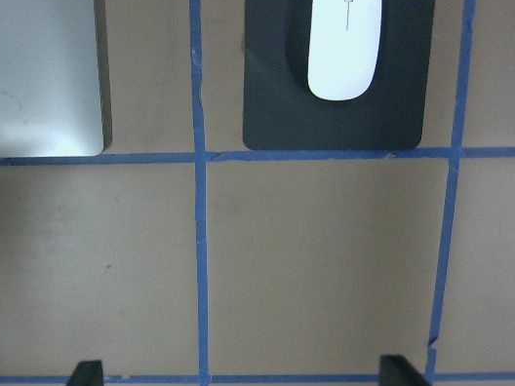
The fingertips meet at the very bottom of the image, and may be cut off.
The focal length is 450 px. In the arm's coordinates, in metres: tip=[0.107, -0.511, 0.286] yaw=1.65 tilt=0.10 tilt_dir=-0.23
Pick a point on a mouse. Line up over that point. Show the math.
Mouse: at (346, 7)
Spot straight below the gripper: (227, 209)
Offset right in the picture ≈ 0.099 m
Offset up in the picture ≈ 0.178 m
Picture right, in the arm's axes = (cos(yaw), sin(yaw)) = (cos(1.65), sin(1.65)) = (-0.079, 0.997)
Picture up, in the arm's axes = (-sin(yaw), cos(yaw)) = (-0.997, -0.079)
Move = offset right × picture right + offset up × picture up = 0.099 × (-0.079, 0.997) + 0.178 × (-0.997, -0.079) = (-0.185, 0.085) m
New position = tip + move = (0.107, -0.511) + (-0.185, 0.085) = (-0.078, -0.426) m
Length of the move = √((-0.185)² + 0.085²) = 0.204 m
Lined up before moving (within 0.02 m)? 0.204 ≥ 0.02, so no
